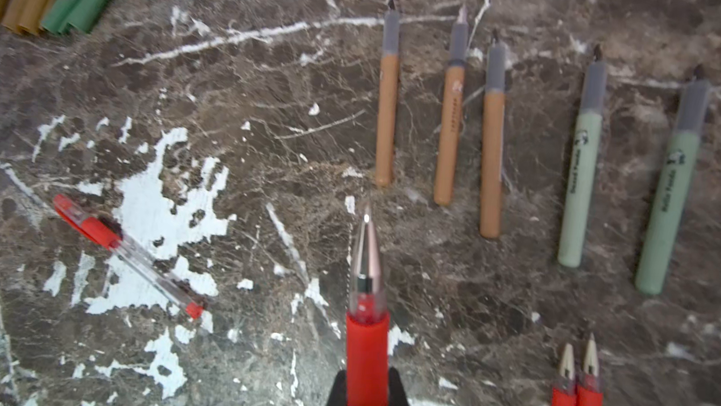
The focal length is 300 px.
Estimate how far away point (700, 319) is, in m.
0.154
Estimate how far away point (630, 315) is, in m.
0.159
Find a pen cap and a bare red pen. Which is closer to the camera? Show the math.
Pen cap: pixel (697, 93), depth ≈ 16.3 cm
Bare red pen: pixel (370, 362), depth ≈ 6.9 cm
Depths: 6.9 < 16.3
Answer: bare red pen
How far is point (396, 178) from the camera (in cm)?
19.4
